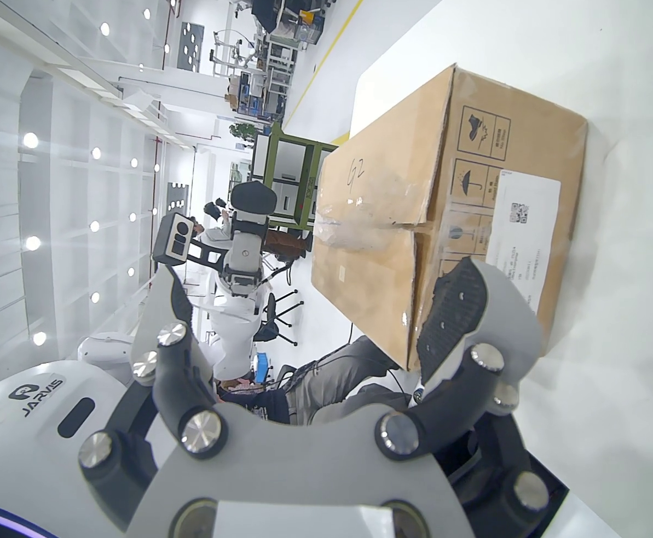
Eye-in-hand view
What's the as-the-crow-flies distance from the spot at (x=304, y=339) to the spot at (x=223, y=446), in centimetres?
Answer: 332.7 centimetres
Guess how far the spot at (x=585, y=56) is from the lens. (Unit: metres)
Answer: 0.220 metres
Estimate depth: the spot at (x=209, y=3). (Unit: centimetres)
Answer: 496.4 centimetres
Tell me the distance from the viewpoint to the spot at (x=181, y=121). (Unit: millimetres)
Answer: 5976 millimetres
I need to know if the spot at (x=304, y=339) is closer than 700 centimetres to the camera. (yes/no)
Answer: Yes
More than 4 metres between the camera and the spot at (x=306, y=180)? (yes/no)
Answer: No
